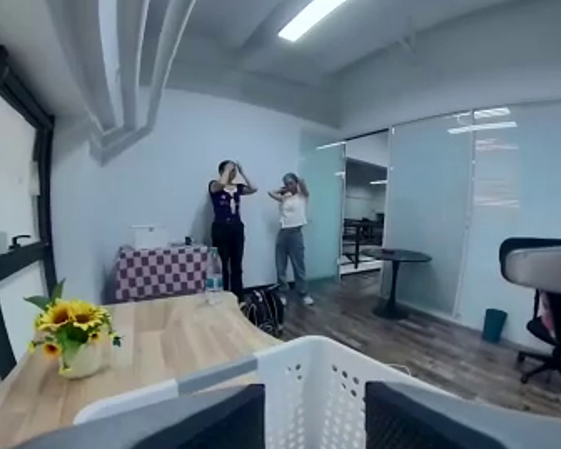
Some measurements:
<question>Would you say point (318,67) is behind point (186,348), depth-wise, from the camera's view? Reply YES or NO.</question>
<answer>YES</answer>
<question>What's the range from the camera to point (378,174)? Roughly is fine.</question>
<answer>345 cm</answer>
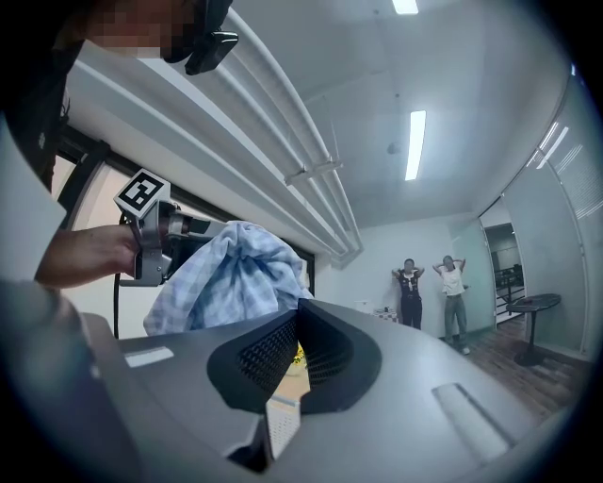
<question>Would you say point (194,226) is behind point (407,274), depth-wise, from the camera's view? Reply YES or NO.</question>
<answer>NO</answer>
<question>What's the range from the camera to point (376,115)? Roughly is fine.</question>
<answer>135 cm</answer>
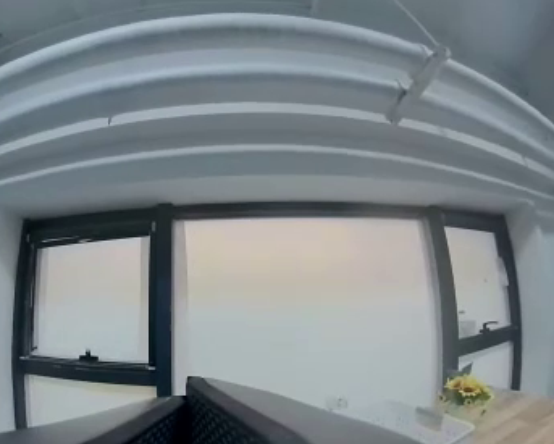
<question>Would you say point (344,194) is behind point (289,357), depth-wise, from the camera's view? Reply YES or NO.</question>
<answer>YES</answer>
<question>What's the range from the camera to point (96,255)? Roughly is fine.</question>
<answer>105 cm</answer>
